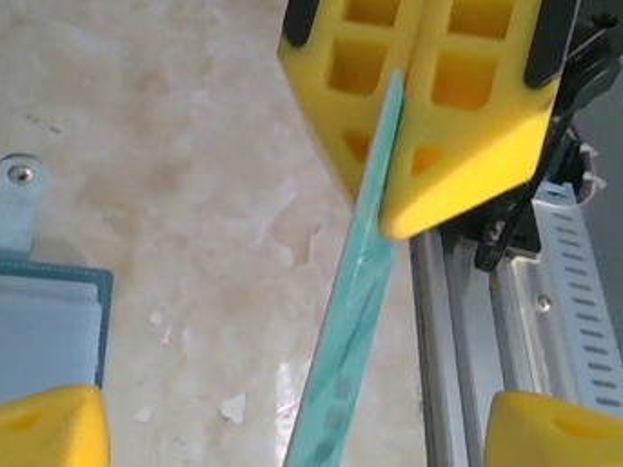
Lateral offset, tool tip to the credit card @ (347,342)? Use centimeters.
right 0.9
Robot, how far forward along the gripper's pointing direction is the credit card @ (347,342) from your fingertips? Use centimeters. Just the number.
2.9
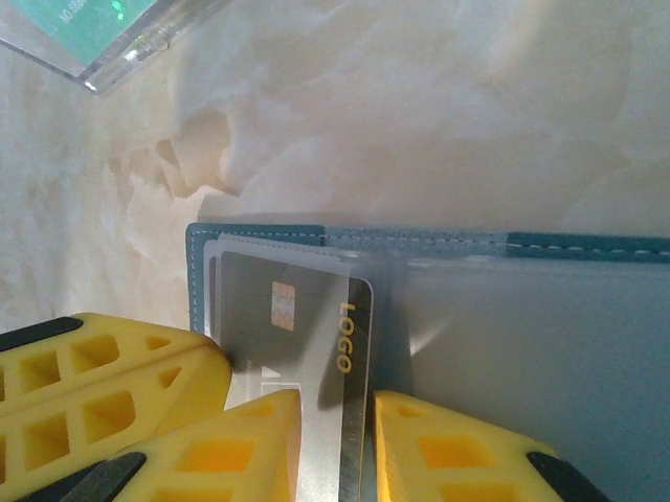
Lateral offset, tool tip to the sleeve @ (298,314)? Use centimeters.
left 0.9
Robot, how far forward along the gripper's pointing direction is the sleeve @ (298,314) from your fingertips? Use centimeters. Just the number.
1.4
